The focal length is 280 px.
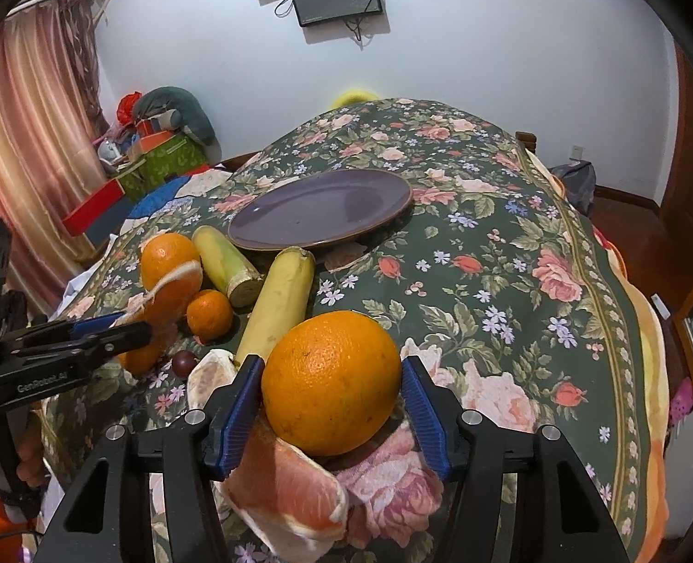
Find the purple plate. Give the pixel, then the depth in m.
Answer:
[320,209], 0.305 m

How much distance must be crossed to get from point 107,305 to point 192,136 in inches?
62.84

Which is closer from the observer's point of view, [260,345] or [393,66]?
[260,345]

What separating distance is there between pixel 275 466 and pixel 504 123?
5.351 feet

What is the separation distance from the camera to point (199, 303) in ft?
0.605

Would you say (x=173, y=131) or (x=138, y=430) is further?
(x=173, y=131)

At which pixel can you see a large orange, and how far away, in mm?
[332, 383], 92 mm

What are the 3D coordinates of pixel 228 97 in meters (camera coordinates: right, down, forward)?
(-0.654, -1.068, 1.284)

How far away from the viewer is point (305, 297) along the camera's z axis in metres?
0.185

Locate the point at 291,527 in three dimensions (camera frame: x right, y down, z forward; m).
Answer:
(-0.017, 0.083, 0.068)

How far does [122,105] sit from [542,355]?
2365mm

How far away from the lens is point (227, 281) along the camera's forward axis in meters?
0.203

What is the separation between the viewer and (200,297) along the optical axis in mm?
188

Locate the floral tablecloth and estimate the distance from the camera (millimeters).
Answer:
(500, 273), 203 millimeters

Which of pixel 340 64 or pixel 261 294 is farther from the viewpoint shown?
pixel 340 64

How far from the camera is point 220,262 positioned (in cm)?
21.6

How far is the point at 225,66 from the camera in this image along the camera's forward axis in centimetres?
114.4

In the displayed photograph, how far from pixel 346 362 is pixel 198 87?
186.1 centimetres

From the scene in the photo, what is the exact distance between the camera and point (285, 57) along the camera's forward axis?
1.103m

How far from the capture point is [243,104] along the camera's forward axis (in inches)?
51.78
